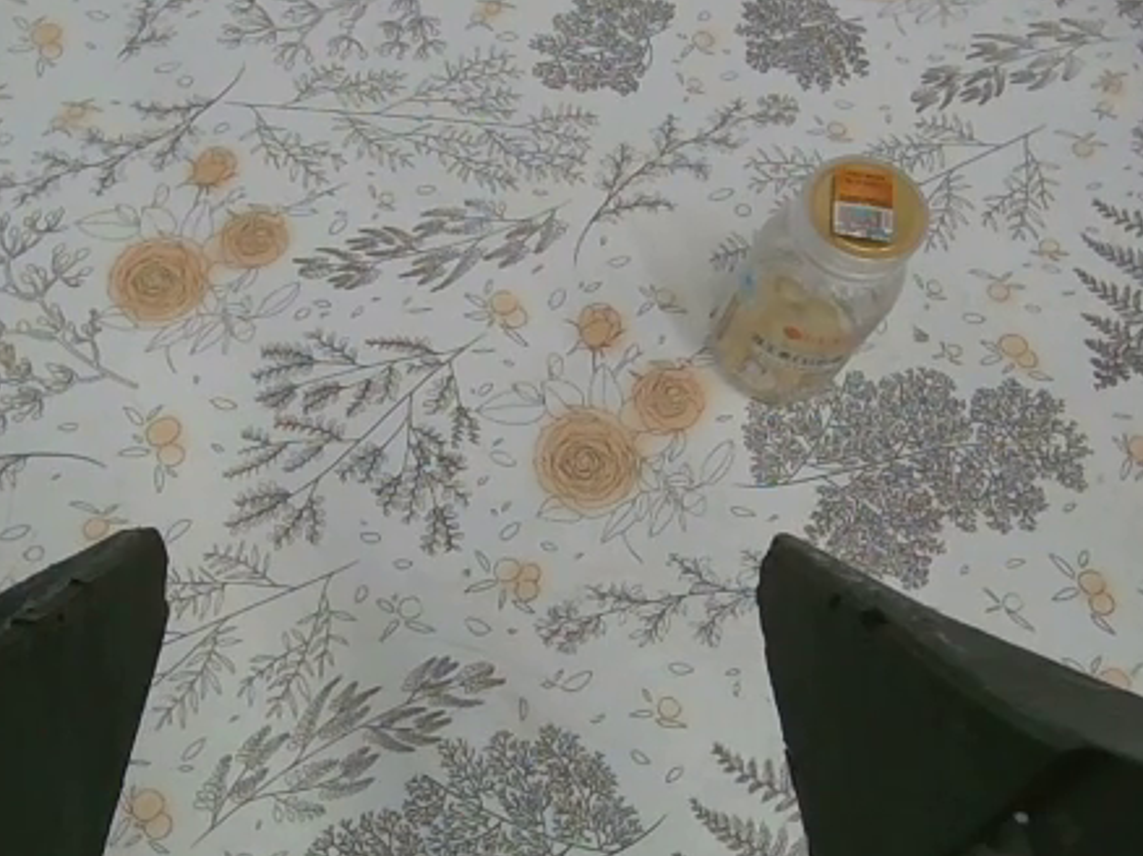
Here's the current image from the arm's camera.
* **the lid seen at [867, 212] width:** 3.9 centimeters
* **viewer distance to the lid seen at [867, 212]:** 30.9 centimeters
